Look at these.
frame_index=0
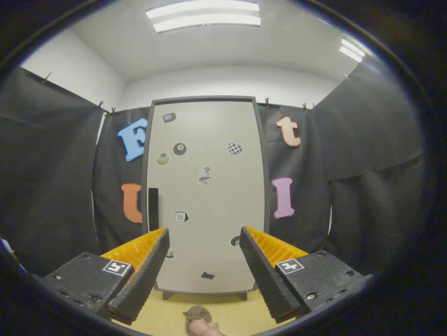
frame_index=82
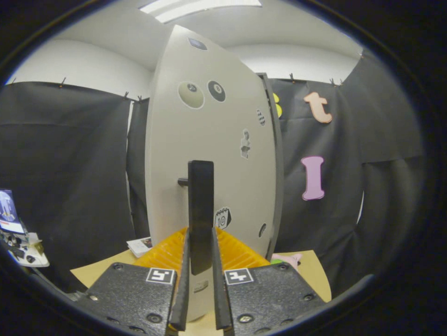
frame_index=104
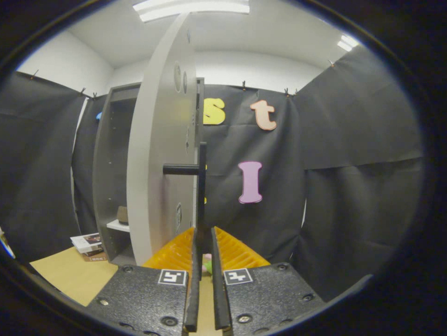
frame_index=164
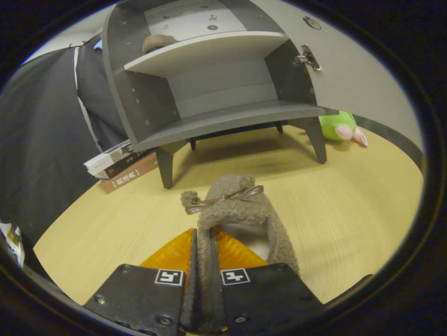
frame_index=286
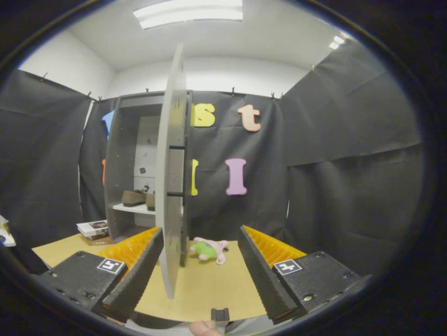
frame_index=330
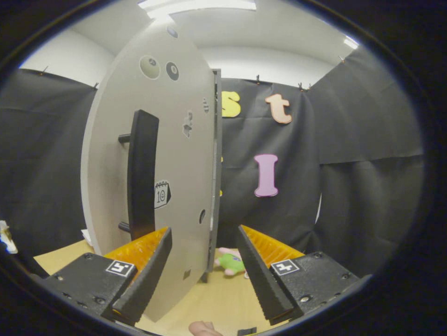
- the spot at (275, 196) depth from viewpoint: 1025 mm
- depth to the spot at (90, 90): 789 mm
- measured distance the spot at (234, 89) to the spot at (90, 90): 1292 mm
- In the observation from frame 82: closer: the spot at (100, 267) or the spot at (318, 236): The spot at (100, 267)
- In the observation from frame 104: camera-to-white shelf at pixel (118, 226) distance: 432 mm
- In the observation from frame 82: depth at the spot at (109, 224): 862 mm
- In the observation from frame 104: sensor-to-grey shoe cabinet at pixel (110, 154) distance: 484 mm
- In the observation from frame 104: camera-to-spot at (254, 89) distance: 1124 mm
